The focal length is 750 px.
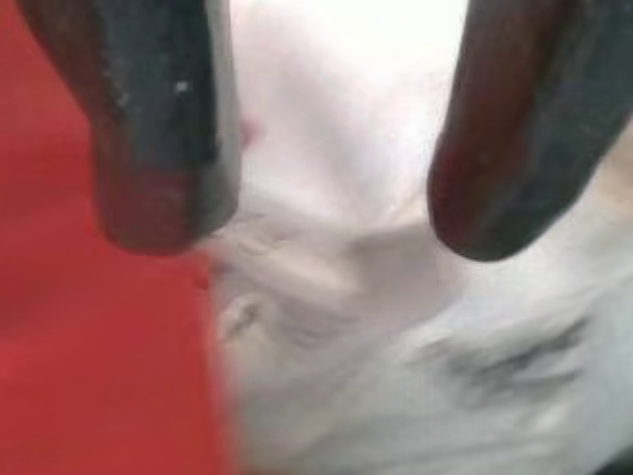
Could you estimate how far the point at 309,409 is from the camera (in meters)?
0.95

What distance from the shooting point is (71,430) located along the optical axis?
28.8 centimetres

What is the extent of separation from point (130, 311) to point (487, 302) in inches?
24.83

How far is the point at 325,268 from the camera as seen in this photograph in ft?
2.44

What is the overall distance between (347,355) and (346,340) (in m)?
0.14

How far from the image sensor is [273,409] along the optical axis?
947 mm

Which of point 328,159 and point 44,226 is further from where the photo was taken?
point 328,159

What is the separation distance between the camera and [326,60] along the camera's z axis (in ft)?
2.44

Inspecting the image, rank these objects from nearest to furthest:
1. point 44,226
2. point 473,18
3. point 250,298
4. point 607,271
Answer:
point 473,18 → point 44,226 → point 250,298 → point 607,271

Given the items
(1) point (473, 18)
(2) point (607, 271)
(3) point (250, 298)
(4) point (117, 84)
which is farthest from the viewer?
(2) point (607, 271)

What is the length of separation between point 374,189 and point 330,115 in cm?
9.8

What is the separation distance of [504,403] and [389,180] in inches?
14.05

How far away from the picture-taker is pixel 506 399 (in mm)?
973

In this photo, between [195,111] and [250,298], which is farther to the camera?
[250,298]

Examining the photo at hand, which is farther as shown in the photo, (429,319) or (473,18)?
(429,319)

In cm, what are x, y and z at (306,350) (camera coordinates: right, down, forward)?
(-1.1, 11.4, 75.8)

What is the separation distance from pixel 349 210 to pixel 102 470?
52.9 cm

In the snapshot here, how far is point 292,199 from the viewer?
772 millimetres

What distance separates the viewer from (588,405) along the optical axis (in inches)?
39.01

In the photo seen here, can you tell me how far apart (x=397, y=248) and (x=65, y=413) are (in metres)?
0.56

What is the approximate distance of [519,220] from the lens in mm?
90

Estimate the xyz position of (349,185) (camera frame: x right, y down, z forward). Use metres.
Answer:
(0.035, -0.055, 0.814)

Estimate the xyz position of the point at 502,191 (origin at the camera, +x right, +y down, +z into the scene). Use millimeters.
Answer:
(20, -5, 84)
